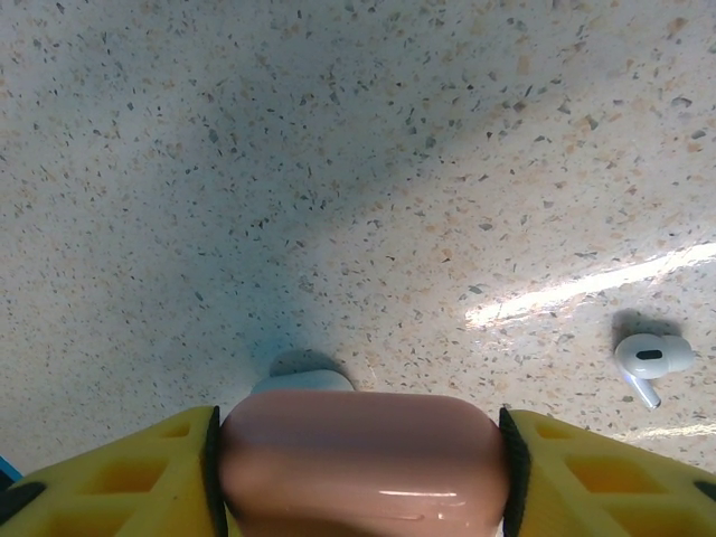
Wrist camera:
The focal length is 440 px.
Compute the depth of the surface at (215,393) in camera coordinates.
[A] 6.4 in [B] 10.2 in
[B] 10.2 in
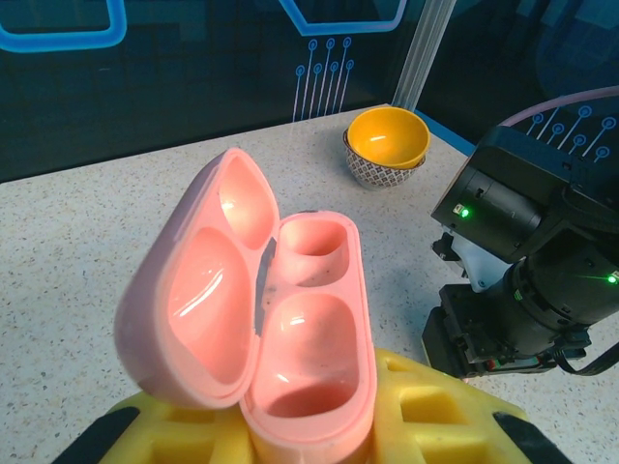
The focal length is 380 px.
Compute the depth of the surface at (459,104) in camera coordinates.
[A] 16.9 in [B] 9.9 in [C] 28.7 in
[C] 28.7 in
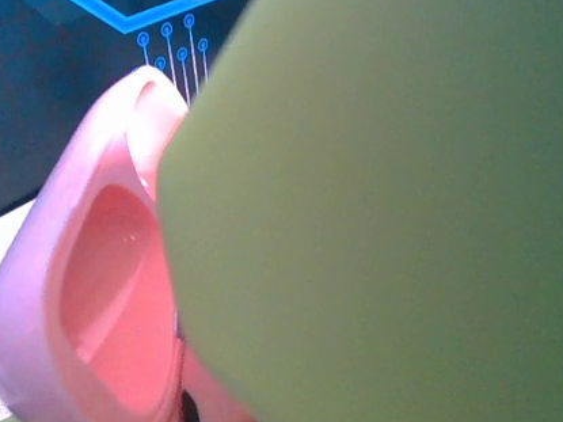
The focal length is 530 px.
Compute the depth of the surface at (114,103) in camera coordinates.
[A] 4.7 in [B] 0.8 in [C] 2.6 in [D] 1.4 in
[C] 2.6 in
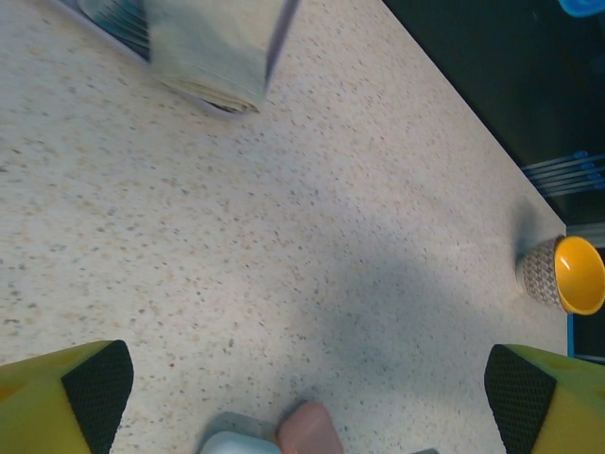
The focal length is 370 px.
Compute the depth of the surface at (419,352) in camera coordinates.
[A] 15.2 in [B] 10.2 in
[A] 15.2 in
